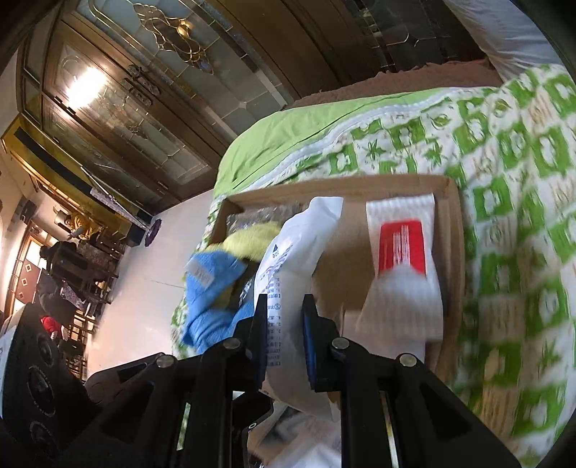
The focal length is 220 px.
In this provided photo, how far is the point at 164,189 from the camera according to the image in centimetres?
174.3

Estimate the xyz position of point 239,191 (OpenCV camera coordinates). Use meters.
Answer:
(-0.086, -0.096, 0.402)

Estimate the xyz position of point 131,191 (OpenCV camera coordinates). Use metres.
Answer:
(-1.629, -0.539, 1.885)

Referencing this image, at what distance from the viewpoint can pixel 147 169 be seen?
4.940ft

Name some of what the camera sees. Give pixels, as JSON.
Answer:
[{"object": "green-and-white patterned quilt", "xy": [522, 216]}]

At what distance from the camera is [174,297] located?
1.25 meters

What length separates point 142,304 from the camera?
151.1cm

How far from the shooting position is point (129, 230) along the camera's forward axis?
2102 millimetres

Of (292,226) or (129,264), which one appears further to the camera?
(129,264)

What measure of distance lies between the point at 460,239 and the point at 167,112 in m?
1.40

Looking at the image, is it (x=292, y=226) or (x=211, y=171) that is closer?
(x=292, y=226)

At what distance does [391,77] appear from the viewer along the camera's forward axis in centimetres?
34.5

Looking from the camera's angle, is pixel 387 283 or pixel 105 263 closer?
pixel 387 283

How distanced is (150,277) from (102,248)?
1579 millimetres

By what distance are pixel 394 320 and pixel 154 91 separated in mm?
1379

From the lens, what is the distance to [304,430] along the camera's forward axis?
0.16m

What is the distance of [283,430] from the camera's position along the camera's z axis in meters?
0.16

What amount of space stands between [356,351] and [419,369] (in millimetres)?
24
